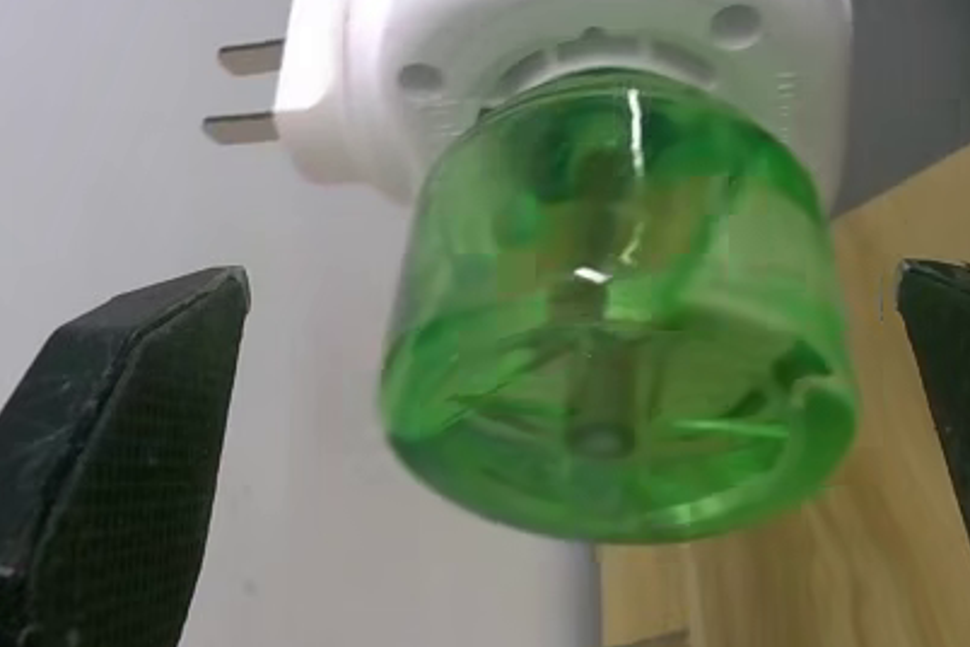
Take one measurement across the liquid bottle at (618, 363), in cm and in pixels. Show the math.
Real span ≈ 4.7 cm
Opposite edges: (618, 71), (618, 541)
Span in the image = 541 - 71 = 470 px
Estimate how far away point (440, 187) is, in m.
0.10
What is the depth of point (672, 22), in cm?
9.6
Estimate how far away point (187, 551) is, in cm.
8.2
